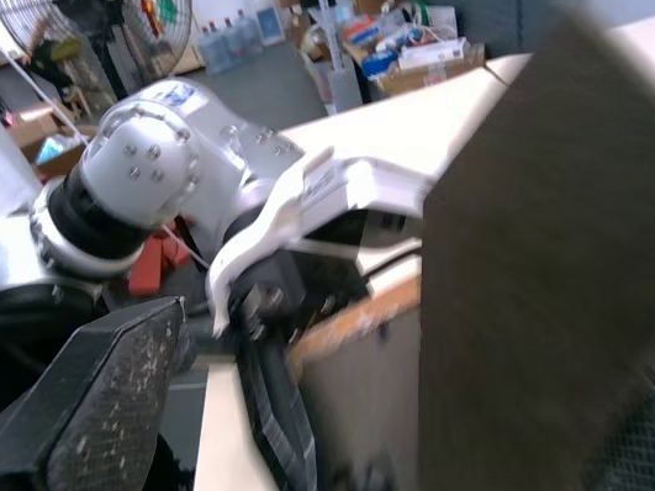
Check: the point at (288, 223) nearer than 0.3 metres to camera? yes
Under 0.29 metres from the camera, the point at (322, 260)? yes
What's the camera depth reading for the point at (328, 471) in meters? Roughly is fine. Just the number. 0.11
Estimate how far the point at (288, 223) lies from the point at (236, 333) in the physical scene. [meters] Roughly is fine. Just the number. 0.04
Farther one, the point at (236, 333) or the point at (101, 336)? point at (236, 333)
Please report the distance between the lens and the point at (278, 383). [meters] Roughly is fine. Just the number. 0.14
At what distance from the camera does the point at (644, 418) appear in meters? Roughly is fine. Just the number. 0.06
